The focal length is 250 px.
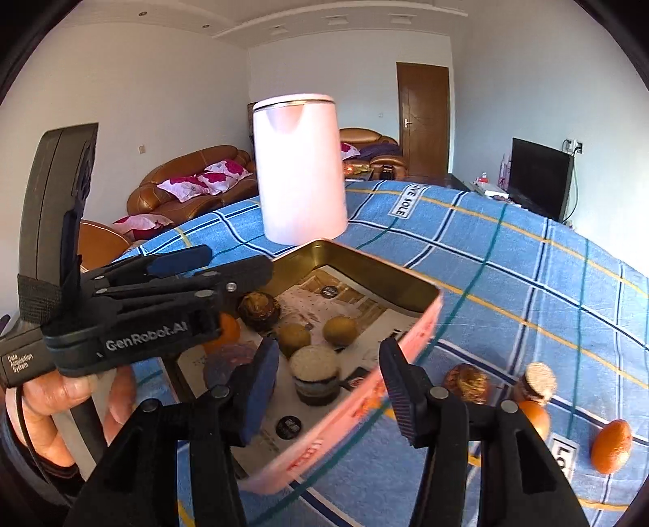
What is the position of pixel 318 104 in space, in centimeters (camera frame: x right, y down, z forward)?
(-1.1, -22.4, 26.3)

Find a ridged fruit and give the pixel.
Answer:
(466, 383)

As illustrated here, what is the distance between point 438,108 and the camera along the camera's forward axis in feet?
10.12

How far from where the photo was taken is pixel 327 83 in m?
3.13

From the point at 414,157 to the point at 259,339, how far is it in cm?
435.0

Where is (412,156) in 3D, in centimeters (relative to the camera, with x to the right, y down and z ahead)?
(144.5, -208.1, 367.6)

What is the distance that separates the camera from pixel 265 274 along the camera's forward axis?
0.15 m

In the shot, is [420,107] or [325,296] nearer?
[325,296]

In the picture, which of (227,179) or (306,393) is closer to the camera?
(306,393)

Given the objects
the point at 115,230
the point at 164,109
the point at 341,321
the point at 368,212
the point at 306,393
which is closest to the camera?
the point at 306,393

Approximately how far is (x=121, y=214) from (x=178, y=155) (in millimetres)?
1091

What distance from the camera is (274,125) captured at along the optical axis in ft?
0.88

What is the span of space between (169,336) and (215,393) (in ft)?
0.09

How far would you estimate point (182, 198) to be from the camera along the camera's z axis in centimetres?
186.0

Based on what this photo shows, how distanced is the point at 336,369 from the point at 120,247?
1120mm

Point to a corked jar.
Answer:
[535,383]

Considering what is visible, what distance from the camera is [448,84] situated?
9.082 ft

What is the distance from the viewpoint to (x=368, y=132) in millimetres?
3259

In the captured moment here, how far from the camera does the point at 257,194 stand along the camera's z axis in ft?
8.19
